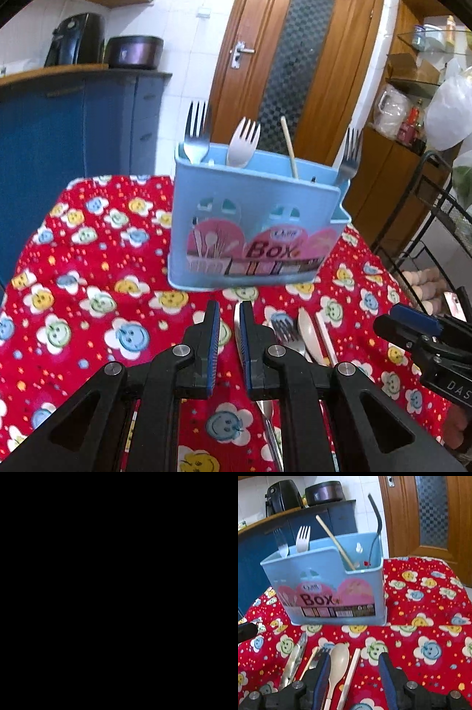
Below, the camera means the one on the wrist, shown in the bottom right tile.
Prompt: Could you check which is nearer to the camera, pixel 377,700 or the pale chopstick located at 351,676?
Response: pixel 377,700

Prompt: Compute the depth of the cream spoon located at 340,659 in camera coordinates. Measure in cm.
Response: Close to 18.8 cm.

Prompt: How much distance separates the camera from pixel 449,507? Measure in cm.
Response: About 90.1 cm from the camera.

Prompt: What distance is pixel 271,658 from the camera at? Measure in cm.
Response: Estimated at 21.3 cm.

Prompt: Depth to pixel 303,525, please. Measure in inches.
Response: About 32.5 in from the camera.

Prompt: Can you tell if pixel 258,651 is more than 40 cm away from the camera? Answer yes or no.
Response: No.

